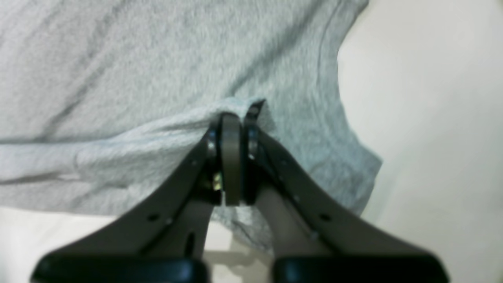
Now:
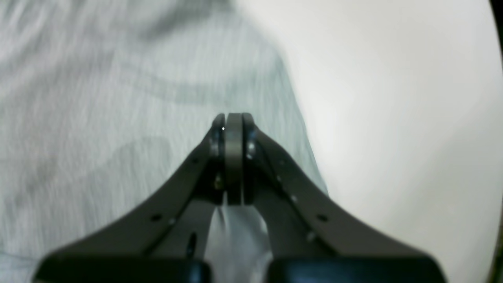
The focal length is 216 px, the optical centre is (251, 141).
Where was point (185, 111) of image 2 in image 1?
[204, 47]
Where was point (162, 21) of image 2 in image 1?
out of view
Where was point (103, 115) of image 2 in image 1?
[146, 66]
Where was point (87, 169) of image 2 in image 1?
[141, 108]
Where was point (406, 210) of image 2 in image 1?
[458, 91]
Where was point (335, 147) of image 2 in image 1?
[352, 43]
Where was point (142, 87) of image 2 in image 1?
[169, 37]
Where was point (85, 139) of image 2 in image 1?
[137, 86]
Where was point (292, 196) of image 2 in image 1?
on the gripper
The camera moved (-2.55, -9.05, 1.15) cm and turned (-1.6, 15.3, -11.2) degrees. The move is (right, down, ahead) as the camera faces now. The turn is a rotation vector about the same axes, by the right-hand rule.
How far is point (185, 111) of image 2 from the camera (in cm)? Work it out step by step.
Match in image 1: (204, 47)
Lens distortion: small
With the camera's turn undone = (204, 47) rotated by (1.6, -15.3, 11.2) degrees = (160, 17)
Parallax in y = 17 - 111 = -94 px
Pixels from centre = 17 - 141 = -124 px
Depth = (focal length * move down - pixels from centre * move ahead) / parallax = (216 * (-9.05) - (-124) * 1.15) / (-94) = (-1954.8 - (-142.6)) / (-94) = -1812.2 / (-94) = 19.3 cm
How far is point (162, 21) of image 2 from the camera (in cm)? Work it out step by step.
Match in image 1: out of view, so can't triangulate
Estimated depth: about 19.1 cm
